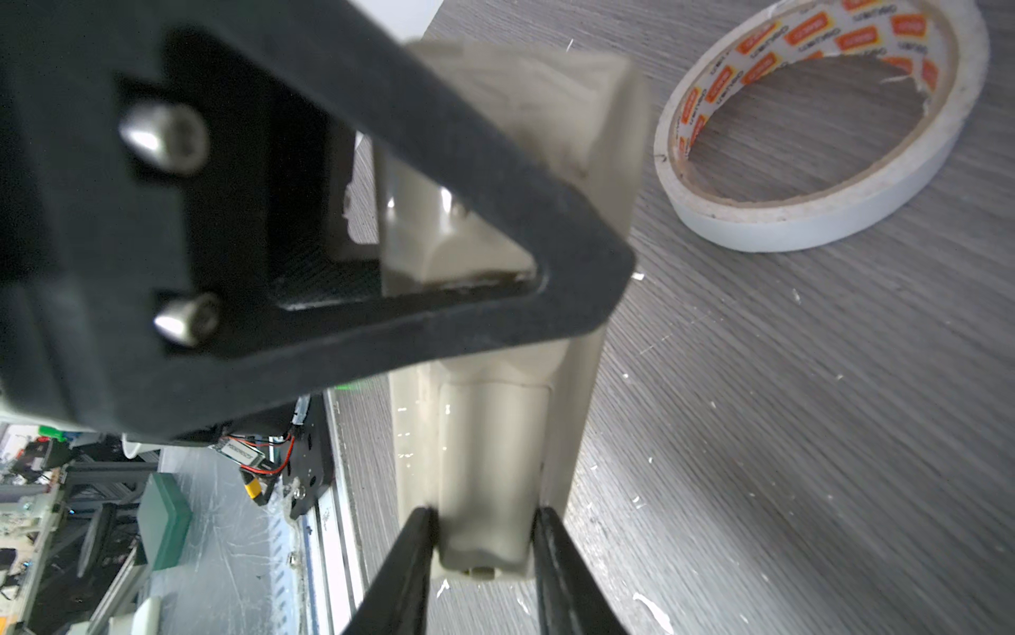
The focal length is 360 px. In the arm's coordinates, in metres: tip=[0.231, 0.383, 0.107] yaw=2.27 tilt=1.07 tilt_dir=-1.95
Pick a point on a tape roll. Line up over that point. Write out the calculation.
Tape roll: pixel (769, 43)
Where the gripper would land: (480, 525)
Gap right in the image: about 0.103 m
Gap up in the image: about 0.169 m
Image right, in the arm's axes = (cos(yaw), sin(yaw)) = (cos(2.27), sin(2.27)) = (-0.644, 0.765)
Image up, in the arm's axes = (-sin(yaw), cos(yaw)) = (-0.765, -0.644)
Move = gap right * image right + gap up * image up = 0.103 * (-0.644, 0.765) + 0.169 * (-0.765, -0.644) = (-0.196, -0.030) m
New position = tip + move = (0.231, 0.383) + (-0.196, -0.030) = (0.035, 0.353) m
Length of the move = sqrt((-0.196)^2 + (-0.030)^2) = 0.198 m
Lined up already (within 0.02 m)? 0.198 >= 0.02, so no
